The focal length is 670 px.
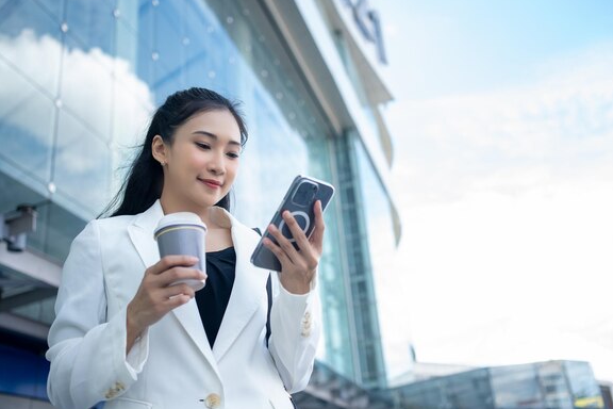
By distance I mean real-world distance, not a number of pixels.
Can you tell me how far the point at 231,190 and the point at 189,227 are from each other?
0.88m

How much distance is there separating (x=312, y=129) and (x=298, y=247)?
699 inches

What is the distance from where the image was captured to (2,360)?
7.57 meters

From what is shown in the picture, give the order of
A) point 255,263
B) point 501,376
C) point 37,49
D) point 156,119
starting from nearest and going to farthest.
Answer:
point 255,263 < point 156,119 < point 37,49 < point 501,376

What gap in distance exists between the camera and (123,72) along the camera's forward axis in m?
8.19

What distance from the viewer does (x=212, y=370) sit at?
1523 mm

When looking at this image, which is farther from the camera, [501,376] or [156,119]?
[501,376]

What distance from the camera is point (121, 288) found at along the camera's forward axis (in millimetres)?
1622

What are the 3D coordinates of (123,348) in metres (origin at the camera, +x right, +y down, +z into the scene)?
(-0.38, 0.30, 1.38)

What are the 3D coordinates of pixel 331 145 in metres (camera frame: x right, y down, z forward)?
(0.78, -1.85, 20.97)

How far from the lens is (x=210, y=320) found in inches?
66.0

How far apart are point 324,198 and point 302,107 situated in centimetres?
1670

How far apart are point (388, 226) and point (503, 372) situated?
11.4 meters

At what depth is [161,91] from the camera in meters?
9.05

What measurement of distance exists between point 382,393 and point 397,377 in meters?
3.56

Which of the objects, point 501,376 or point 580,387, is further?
point 501,376

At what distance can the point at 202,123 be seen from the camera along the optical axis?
1814 mm

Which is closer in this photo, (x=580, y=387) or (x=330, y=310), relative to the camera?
(x=580, y=387)

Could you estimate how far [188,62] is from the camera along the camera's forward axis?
1023 centimetres

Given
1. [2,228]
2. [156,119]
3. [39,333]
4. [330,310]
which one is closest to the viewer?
[156,119]

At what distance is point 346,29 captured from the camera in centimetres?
2393

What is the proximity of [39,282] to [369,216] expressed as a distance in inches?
618

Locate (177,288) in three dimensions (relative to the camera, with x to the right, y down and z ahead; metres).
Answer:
(-0.26, 0.17, 1.35)
